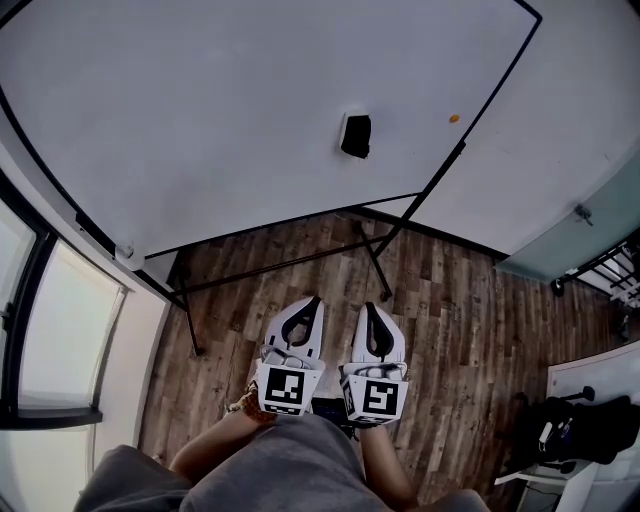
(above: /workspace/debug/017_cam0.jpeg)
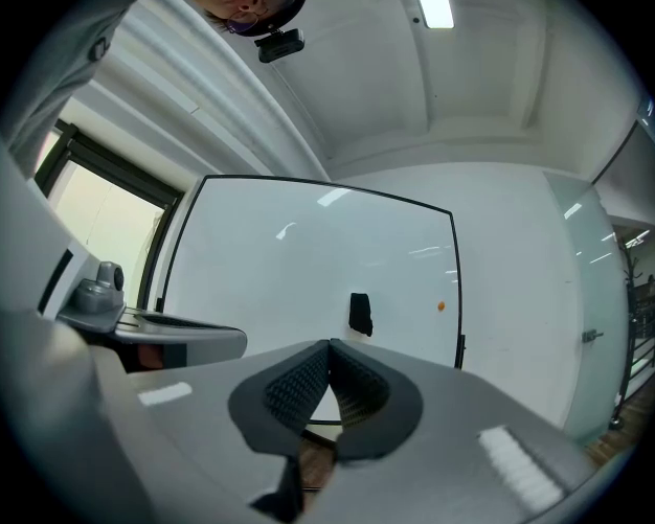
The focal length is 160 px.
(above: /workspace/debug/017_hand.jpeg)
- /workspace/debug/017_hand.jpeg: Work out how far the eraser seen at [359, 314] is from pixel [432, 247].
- 17.8 inches
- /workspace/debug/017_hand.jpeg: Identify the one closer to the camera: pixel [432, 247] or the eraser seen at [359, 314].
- the eraser seen at [359, 314]
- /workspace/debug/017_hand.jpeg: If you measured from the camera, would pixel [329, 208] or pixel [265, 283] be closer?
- pixel [265, 283]
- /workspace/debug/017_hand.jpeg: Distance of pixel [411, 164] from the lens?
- 57.1 inches
